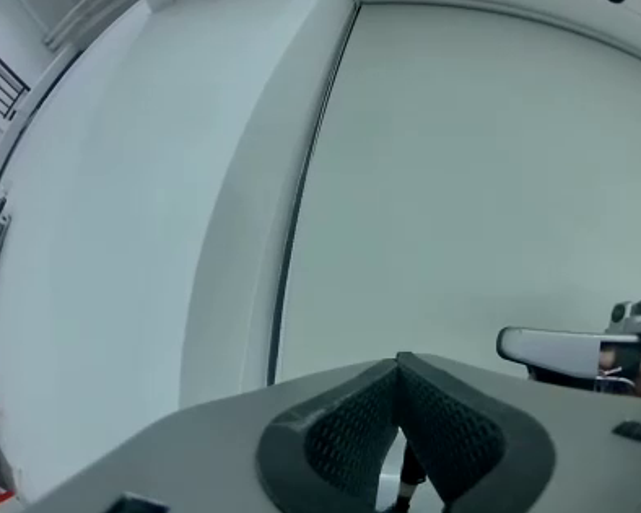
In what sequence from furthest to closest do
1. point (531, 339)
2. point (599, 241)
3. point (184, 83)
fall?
1. point (184, 83)
2. point (599, 241)
3. point (531, 339)

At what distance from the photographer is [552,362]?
11.9cm

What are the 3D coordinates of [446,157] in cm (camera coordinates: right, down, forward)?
(27.5, -22.7, 47.2)

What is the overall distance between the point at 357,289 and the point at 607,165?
29.26 inches

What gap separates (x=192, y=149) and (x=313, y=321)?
37.0 cm

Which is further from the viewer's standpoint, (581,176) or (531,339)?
(581,176)

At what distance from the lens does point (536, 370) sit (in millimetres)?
131

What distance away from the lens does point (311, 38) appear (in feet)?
1.650

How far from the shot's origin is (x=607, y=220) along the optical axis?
0.311 m

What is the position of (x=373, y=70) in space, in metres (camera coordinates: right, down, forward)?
(0.127, -0.557, 0.608)

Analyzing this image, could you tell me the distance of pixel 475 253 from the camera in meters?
0.403

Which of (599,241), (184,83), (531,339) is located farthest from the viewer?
(184,83)

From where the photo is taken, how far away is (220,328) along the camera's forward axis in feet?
1.182

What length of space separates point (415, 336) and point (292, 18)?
0.778 metres

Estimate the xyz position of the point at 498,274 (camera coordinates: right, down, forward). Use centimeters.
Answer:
(33.0, 4.0, 38.0)

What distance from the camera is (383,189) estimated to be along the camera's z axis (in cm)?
49.5

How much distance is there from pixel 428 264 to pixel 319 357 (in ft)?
0.878

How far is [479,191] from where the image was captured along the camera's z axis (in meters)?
0.430

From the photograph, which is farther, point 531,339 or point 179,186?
point 179,186

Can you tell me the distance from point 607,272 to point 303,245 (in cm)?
67.3

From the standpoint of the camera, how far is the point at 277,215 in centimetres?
49.8

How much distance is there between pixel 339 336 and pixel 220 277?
8.90 inches

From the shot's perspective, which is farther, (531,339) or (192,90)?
(192,90)
